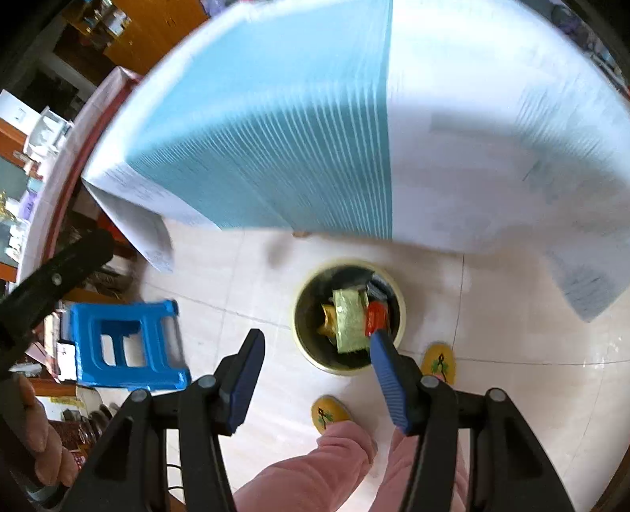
**Question:** Do you think the spot at (504, 323) or the spot at (367, 199) is closer to the camera?
**Answer:** spot at (367, 199)

**Question:** Do you think the spot at (269, 97) or the spot at (313, 413) is closer to the camera?
**Answer:** spot at (269, 97)

**Question:** Do you think the spot at (147, 326) or the spot at (136, 154) is closer to the camera?
**Answer:** spot at (136, 154)

**Question:** i need the depth for the spot at (429, 285)
Measure in cm. Number only.
**Answer:** 66

**Question:** Calculate the distance from the spot at (313, 413) to the spot at (429, 285). Measure in cm. Number only.
**Answer:** 51

